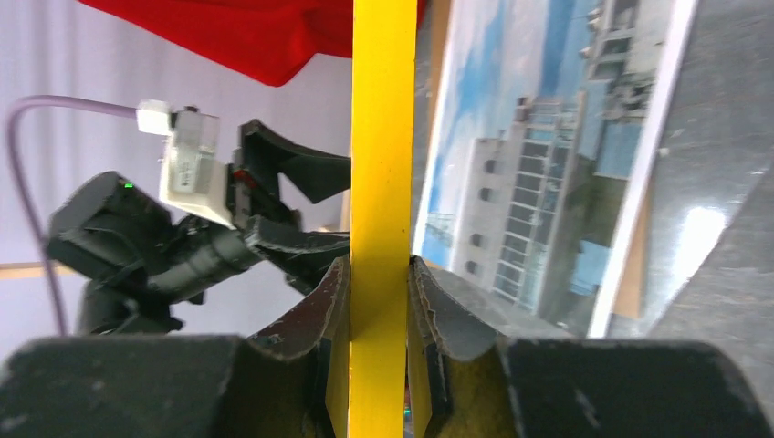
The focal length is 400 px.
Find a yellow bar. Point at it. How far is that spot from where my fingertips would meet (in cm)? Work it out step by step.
Where the fingertips would meet: at (380, 264), depth ≈ 15.0 cm
Yellow bar: at (391, 192), depth ≈ 12.7 cm
Ahead = object depth - fingertip depth = 12.7 - 15.0 = -2.3 cm
Right of the fingertips ≈ 0.4 cm
Down from the fingertips ≈ -2.6 cm
Total distance = √(ahead² + right² + down²) = √((-2.3)² + 0.4² + (-2.6)²) = 3.5 cm
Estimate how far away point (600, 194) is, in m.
0.376
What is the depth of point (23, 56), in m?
0.518
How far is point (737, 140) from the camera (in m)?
0.294
